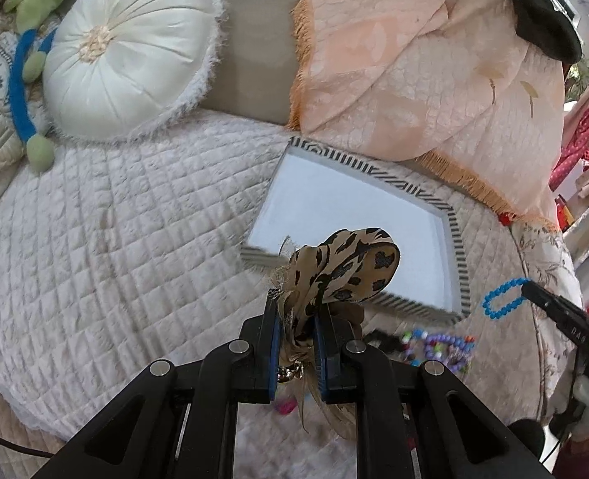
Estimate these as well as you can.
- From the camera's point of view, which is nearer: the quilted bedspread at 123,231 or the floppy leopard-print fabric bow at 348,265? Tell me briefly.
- The floppy leopard-print fabric bow is in front.
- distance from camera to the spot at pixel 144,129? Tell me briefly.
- That's 34.8 cm.
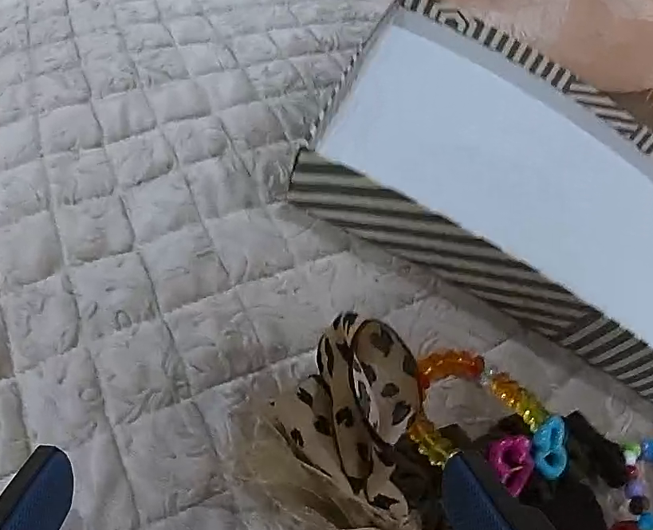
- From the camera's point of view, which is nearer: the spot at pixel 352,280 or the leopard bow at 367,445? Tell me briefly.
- The leopard bow at 367,445 is in front.
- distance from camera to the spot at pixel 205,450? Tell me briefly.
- That's 15.4 cm.
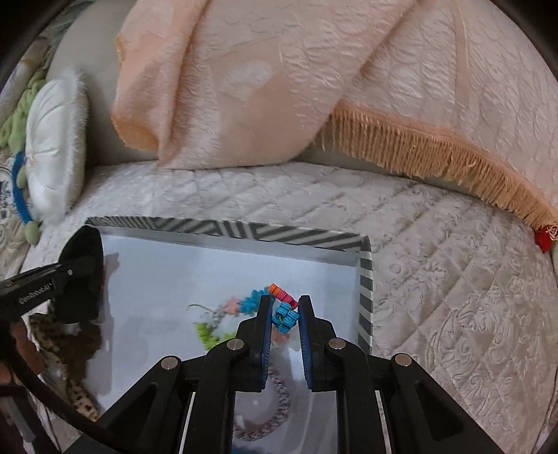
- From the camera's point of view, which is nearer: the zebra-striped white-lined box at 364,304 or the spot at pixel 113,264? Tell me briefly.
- The zebra-striped white-lined box at 364,304 is in front.
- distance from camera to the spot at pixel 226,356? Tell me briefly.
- That's 6.6 cm.
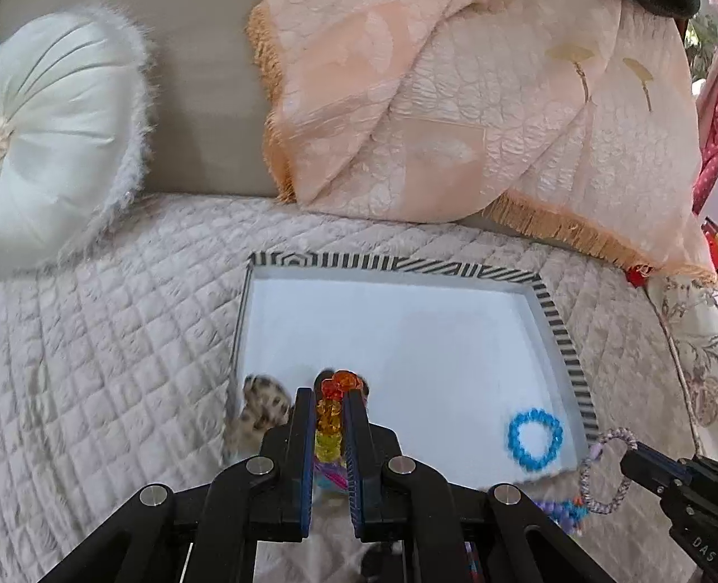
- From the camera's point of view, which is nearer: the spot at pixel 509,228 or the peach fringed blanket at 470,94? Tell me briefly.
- The peach fringed blanket at 470,94 is in front.
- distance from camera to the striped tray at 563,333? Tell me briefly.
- That's 32.6 cm.
